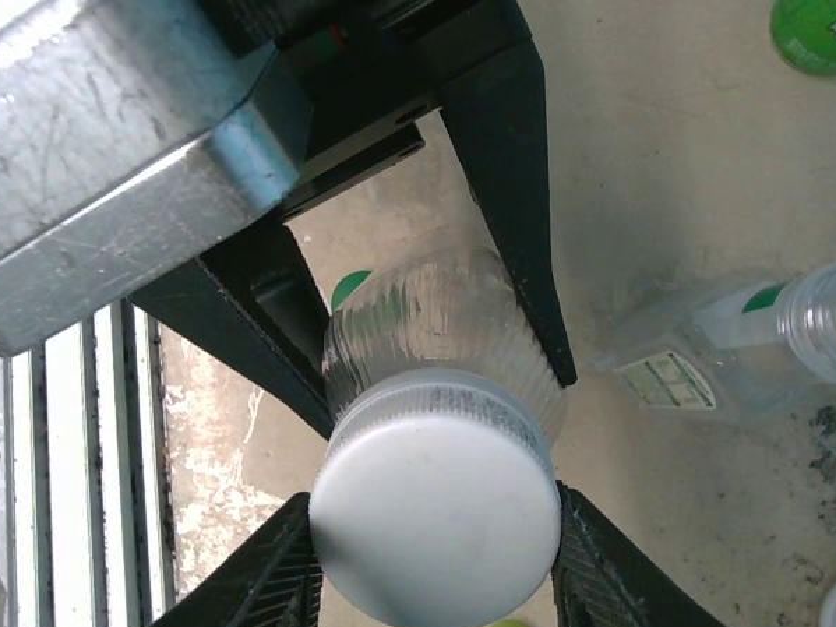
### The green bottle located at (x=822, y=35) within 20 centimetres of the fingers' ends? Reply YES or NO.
NO.

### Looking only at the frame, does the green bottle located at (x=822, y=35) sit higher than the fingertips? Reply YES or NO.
YES.

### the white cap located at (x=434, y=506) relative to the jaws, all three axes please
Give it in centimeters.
Left: 0.0 centimetres / up: 1.2 centimetres / back: 0.9 centimetres.

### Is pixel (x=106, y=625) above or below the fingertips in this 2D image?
Below.

